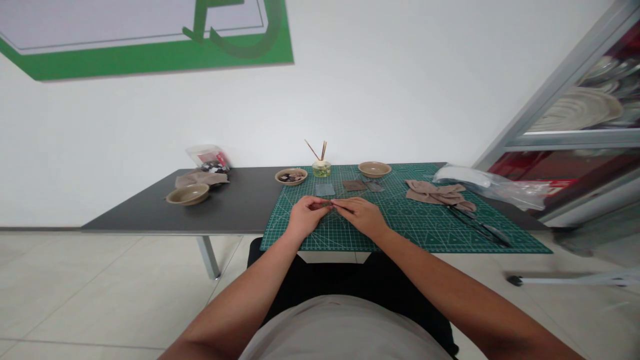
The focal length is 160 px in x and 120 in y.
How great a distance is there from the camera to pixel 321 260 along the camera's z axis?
881 mm

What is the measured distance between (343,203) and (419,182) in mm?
304

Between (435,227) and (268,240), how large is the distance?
401 millimetres

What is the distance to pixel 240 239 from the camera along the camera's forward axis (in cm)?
114.0

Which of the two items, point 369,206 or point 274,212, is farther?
point 274,212

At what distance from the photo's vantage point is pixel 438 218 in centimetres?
39.0

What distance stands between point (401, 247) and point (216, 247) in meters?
1.249

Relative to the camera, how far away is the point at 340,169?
0.641 metres

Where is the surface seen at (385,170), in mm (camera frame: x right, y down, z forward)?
(248, -48, 563)

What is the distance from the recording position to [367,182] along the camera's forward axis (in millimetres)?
542

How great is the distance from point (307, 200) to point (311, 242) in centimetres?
12.6

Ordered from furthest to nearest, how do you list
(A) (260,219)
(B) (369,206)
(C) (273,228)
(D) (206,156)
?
(D) (206,156) → (A) (260,219) → (C) (273,228) → (B) (369,206)

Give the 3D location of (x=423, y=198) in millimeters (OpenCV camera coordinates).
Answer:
(308, 70, 451)

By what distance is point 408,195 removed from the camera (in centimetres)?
46.9

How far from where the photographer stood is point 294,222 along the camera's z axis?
33.3 centimetres

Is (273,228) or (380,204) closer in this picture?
(273,228)

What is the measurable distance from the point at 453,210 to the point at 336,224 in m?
0.308

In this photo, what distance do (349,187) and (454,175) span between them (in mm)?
339

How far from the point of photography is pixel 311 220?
0.338 metres

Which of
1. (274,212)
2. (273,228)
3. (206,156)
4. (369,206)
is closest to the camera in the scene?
(369,206)

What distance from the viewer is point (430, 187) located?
469 mm

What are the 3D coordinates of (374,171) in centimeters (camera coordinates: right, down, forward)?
(21.0, -4.4, 56.9)
